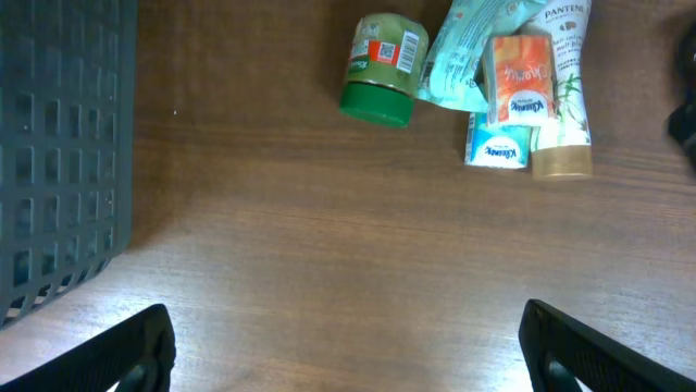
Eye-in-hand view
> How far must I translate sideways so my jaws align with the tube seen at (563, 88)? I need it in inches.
Right 7.3 inches
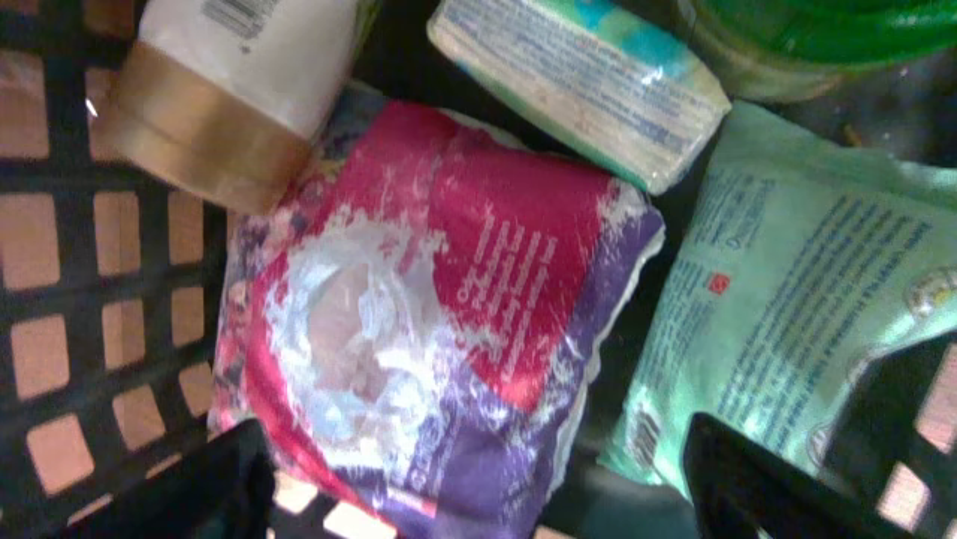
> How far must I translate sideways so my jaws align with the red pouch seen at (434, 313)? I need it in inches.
Left 0.5 inches
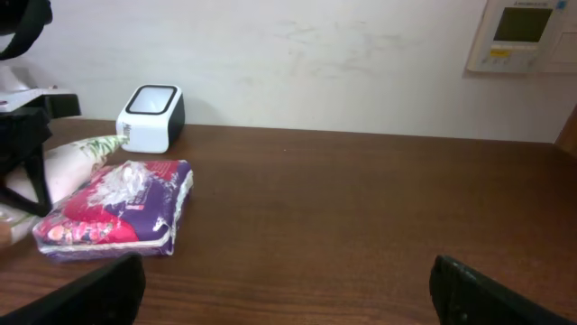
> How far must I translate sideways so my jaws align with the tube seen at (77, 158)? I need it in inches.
Left 9.3 inches
